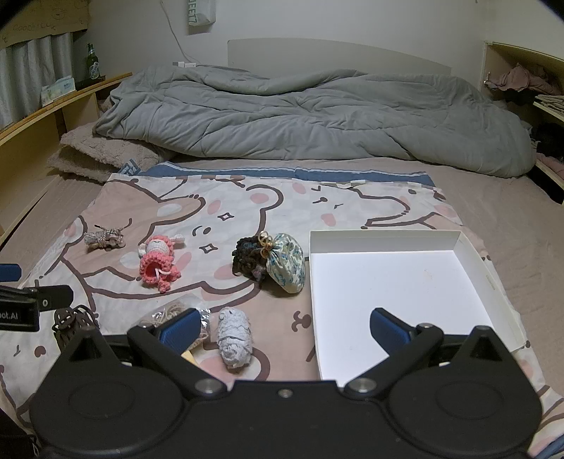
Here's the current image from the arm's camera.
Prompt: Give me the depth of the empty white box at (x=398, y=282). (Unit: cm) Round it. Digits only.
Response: 42

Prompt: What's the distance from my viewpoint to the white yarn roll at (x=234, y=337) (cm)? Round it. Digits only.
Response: 31

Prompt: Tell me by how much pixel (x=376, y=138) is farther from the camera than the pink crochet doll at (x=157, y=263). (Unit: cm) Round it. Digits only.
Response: 40

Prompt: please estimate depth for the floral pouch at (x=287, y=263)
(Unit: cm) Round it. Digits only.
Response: 38

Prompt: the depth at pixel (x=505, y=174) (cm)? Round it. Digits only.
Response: 77

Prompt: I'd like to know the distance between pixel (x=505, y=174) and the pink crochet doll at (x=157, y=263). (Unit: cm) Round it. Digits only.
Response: 122

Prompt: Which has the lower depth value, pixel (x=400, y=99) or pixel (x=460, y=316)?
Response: pixel (x=460, y=316)

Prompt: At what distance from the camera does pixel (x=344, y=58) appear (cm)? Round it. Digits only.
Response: 102

